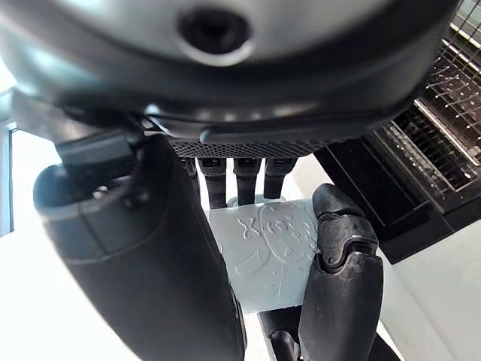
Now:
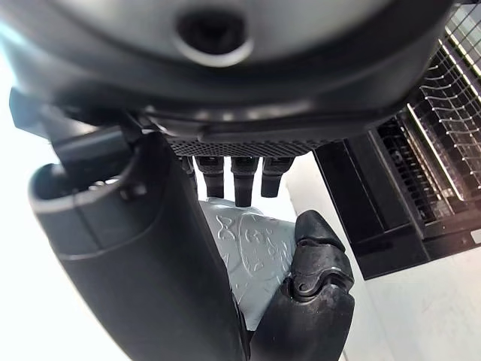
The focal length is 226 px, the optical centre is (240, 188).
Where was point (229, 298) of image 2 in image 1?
on the gripper
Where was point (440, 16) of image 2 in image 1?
on the gripper
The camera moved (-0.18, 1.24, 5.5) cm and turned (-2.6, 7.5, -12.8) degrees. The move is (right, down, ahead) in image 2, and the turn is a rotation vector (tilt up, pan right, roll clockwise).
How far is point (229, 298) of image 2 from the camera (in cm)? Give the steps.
Match in image 1: it moves with the camera, so can't triangulate
Depth ≈ 8.6 cm
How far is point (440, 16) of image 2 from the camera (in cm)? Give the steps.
Match in image 1: it moves with the camera, so can't triangulate
Depth ≈ 4.4 cm
